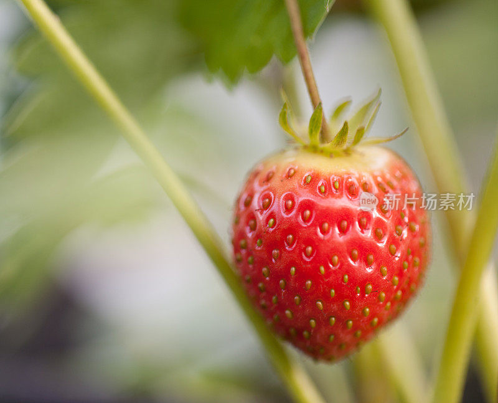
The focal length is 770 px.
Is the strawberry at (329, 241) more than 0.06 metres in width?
no
